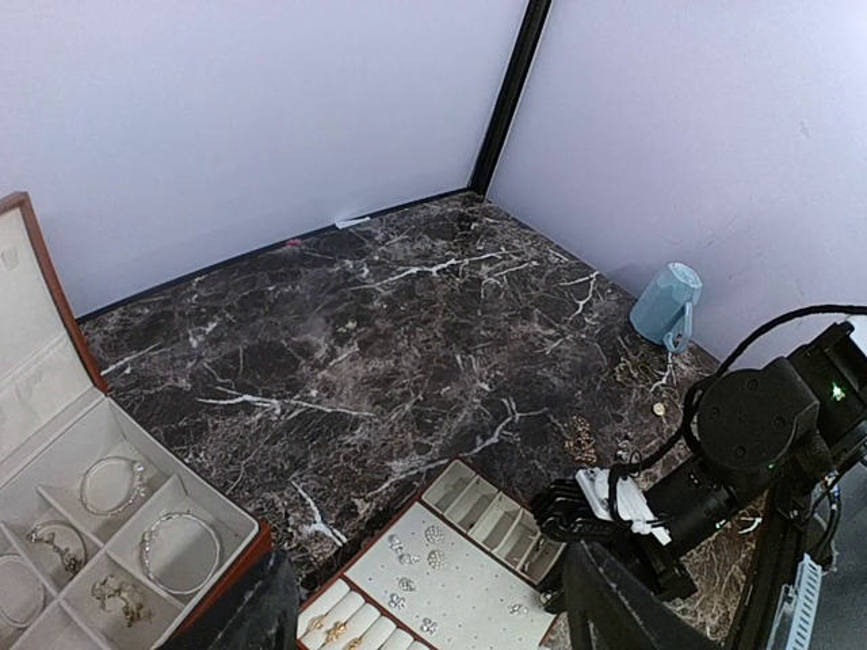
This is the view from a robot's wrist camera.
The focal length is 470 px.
**Question:** Determine whether the jewelry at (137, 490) must be displaced right or left in the image frame to align with the gripper.
**Answer:** Right

**Question:** From the jewelry at (137, 490), in which camera directions and by how much does the box at (61, 425) lie? Left/right, up/down, forward/back please. Roughly is fine.
**Answer:** 46 millimeters to the left, 56 millimeters up, 35 millimeters back

